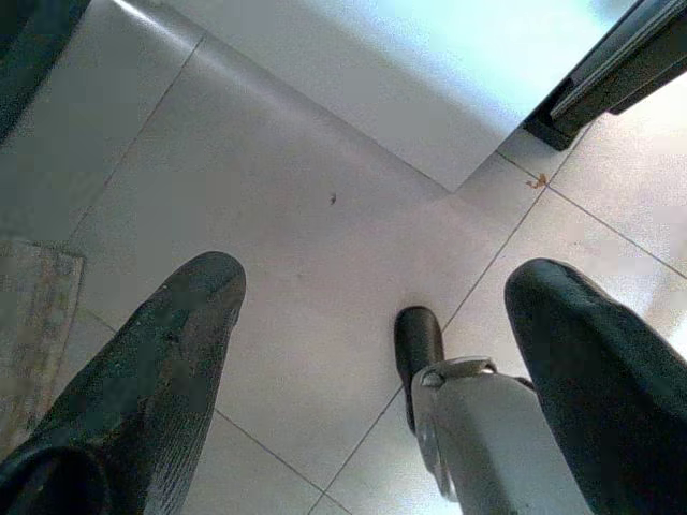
<question>Point (x=561, y=402) or point (x=258, y=78): which one is farther away from the camera?
A: point (x=258, y=78)
B: point (x=561, y=402)</question>
<answer>A</answer>
<question>Estimate depth: point (x=667, y=140).
A: 62.4 cm
B: 135.5 cm
C: 13.2 cm
D: 28.7 cm</question>
<answer>A</answer>
<question>Of point (x=661, y=278) and point (x=30, y=303), which lies nearer to the camera?
A: point (x=30, y=303)
B: point (x=661, y=278)</question>
<answer>B</answer>
<question>How far away from the viewer does point (x=111, y=158) sit?
A: 116.9 cm
B: 71.7 cm
C: 190.7 cm
D: 311.1 cm</question>
<answer>B</answer>
<question>Say the depth of point (x=62, y=339).
A: 45.7 cm
B: 70.8 cm
C: 170.0 cm
D: 109.7 cm</question>
<answer>B</answer>
